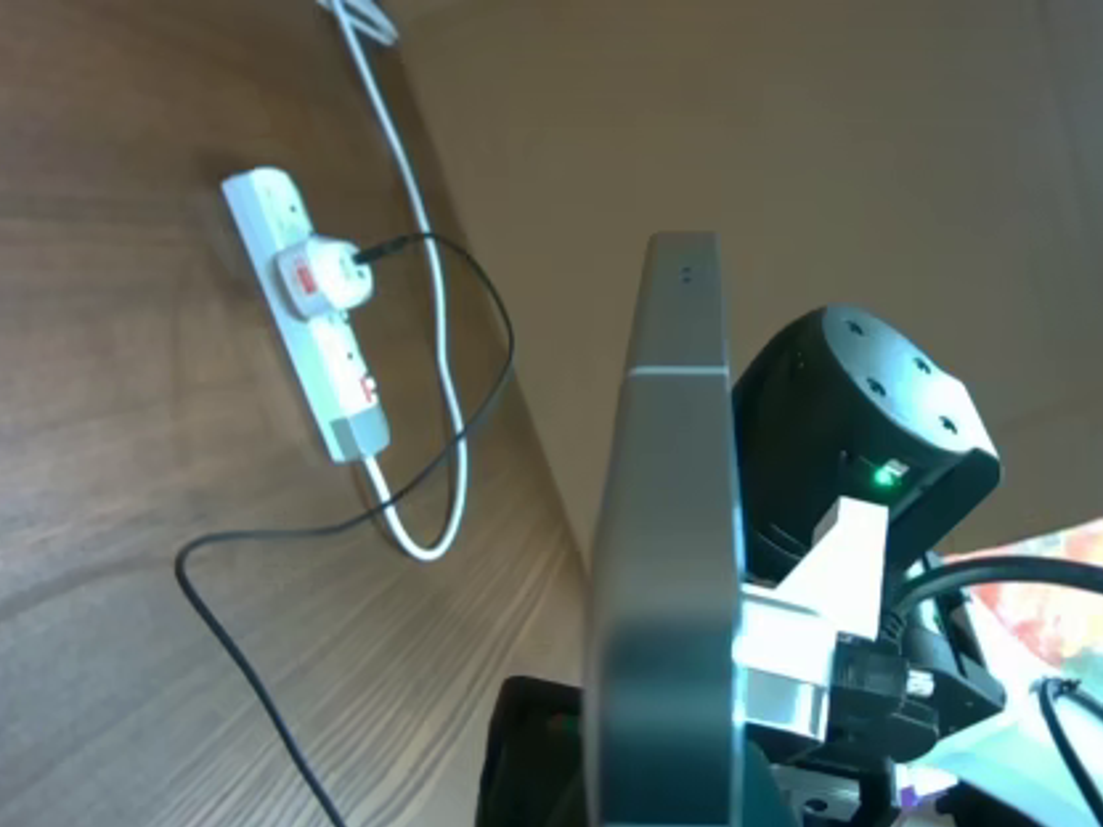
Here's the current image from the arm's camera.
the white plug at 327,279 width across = 4.4 centimeters.
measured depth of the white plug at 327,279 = 55.8 centimeters.
